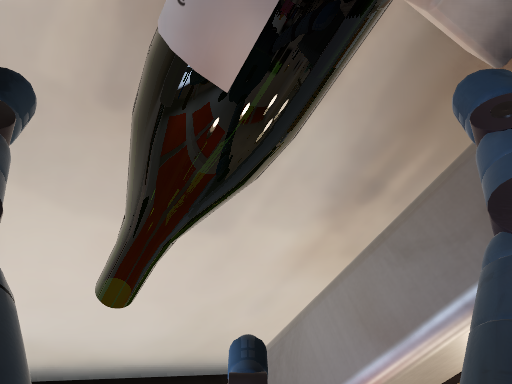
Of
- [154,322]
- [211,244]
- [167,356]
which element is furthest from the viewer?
[167,356]

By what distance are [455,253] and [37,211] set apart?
0.391m

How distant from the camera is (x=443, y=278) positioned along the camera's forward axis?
0.183 meters

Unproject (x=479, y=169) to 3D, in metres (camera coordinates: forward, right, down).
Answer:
(0.089, 0.053, -0.005)

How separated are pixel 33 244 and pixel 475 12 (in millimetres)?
457

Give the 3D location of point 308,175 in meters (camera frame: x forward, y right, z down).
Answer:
(0.468, 0.066, -0.021)

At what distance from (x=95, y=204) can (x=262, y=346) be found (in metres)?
0.301

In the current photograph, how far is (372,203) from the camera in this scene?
54.4 centimetres

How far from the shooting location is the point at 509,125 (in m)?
0.087

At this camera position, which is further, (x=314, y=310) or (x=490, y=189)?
(x=314, y=310)

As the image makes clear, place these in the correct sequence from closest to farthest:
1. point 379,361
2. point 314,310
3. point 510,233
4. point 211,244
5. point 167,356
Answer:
1. point 510,233
2. point 379,361
3. point 314,310
4. point 211,244
5. point 167,356

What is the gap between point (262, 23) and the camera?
0.422 feet

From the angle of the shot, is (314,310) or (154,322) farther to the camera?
(154,322)

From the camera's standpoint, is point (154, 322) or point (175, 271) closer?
point (175, 271)

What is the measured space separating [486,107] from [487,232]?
0.317ft

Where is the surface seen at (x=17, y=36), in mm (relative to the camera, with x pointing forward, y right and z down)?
(282, -180, -118)

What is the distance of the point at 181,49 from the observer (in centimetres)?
14.2

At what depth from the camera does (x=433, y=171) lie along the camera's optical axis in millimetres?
532

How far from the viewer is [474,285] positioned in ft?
0.560

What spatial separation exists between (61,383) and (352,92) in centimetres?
66.3

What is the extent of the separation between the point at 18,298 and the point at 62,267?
0.260ft

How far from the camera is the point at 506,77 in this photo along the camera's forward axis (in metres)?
0.102

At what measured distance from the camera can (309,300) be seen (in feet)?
2.275
